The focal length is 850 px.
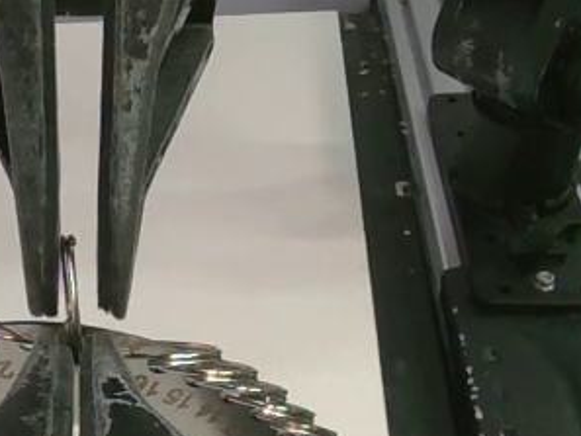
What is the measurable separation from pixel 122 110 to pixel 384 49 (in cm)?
59.5

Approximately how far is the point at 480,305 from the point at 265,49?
31.1 cm

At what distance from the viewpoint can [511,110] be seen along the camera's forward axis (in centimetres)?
48.1

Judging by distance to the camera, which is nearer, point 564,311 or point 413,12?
point 564,311

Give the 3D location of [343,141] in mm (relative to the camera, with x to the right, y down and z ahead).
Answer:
(32, -51, 600)

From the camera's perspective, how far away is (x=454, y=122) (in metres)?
0.582

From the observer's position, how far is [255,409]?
17.1 centimetres

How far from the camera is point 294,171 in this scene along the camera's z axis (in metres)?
0.573

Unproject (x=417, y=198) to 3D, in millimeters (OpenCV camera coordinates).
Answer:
(75, -12, 561)

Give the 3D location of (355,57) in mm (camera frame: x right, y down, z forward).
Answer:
(46, -126, 699)

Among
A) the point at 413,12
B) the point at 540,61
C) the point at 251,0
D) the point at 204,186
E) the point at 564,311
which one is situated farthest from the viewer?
the point at 251,0

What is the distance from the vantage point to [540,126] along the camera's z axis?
483mm

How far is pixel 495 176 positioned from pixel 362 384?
14.7 centimetres

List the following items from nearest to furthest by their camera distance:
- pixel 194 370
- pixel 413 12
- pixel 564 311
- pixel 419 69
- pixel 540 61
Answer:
pixel 194 370
pixel 540 61
pixel 564 311
pixel 419 69
pixel 413 12

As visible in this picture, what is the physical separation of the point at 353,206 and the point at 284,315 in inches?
4.05

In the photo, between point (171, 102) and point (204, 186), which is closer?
point (171, 102)

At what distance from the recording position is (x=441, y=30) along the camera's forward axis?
0.476 meters

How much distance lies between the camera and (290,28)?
0.721 m

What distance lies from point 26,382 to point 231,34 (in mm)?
629

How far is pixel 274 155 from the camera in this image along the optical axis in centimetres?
58.6

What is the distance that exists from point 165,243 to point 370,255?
4.78 inches

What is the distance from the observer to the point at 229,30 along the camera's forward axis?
0.722 metres

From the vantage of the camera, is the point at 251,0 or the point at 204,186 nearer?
the point at 204,186
